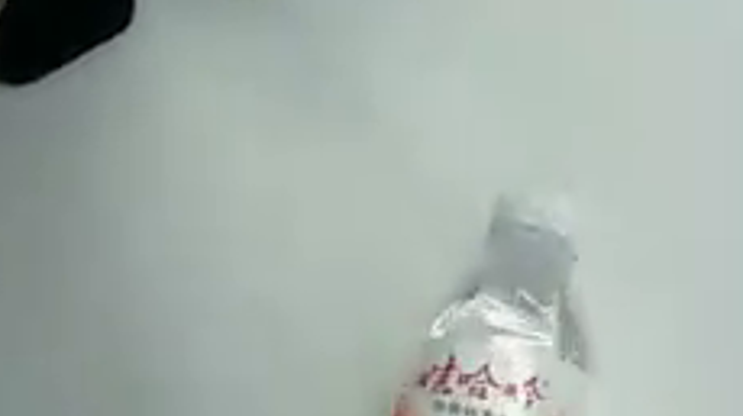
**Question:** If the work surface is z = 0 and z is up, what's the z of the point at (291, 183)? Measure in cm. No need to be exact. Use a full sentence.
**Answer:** Measured up from the work surface, the point at (291, 183) is at 0 centimetres.

